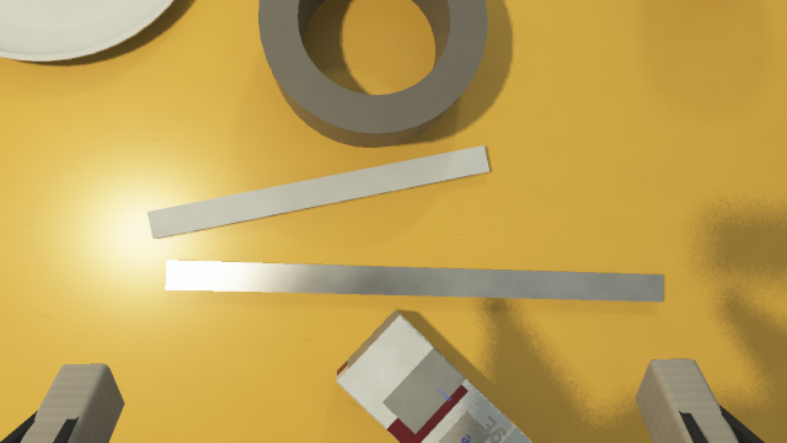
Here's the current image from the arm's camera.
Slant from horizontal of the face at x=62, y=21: 0°
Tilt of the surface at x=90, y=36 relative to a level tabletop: 21°
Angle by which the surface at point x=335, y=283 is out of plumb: 90°
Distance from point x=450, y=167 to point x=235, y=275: 13.4 cm
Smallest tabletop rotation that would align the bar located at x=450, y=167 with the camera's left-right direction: 12°
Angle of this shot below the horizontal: 85°
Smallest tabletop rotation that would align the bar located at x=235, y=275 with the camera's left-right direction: 2°
